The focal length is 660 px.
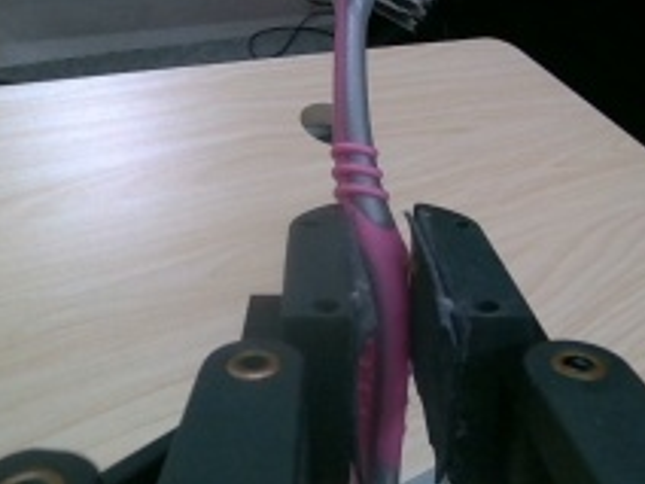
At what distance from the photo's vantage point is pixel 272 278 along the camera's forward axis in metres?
0.332

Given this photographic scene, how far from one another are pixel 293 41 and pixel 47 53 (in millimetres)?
670

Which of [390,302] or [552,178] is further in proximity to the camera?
[552,178]

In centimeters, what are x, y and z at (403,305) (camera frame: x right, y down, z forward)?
(1.2, 0.9, 9.7)

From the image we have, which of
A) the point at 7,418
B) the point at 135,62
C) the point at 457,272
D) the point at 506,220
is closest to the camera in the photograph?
the point at 457,272

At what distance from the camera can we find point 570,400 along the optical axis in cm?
6.7

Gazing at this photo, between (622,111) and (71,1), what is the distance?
1.263m

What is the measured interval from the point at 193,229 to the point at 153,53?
4.691 ft

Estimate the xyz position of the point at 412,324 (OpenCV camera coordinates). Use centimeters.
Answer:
(1.3, 1.2, 9.5)

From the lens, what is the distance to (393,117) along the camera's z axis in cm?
46.3

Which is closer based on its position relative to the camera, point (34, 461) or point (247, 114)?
point (34, 461)

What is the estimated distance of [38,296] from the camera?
11.51 inches

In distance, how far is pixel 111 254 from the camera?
1.047 ft

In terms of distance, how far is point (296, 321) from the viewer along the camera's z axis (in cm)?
7.8

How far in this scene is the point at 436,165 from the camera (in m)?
0.434

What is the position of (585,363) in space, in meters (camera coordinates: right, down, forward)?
(0.029, 0.013, 0.074)

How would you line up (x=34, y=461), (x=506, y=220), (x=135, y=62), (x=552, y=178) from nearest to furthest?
1. (x=34, y=461)
2. (x=506, y=220)
3. (x=552, y=178)
4. (x=135, y=62)

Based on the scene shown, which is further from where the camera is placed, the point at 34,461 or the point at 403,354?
the point at 403,354

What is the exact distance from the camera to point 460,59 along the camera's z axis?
1.804ft

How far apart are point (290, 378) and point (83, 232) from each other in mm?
279

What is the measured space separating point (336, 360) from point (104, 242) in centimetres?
26.8

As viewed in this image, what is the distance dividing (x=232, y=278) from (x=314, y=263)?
9.52 inches

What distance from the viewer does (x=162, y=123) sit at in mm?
397
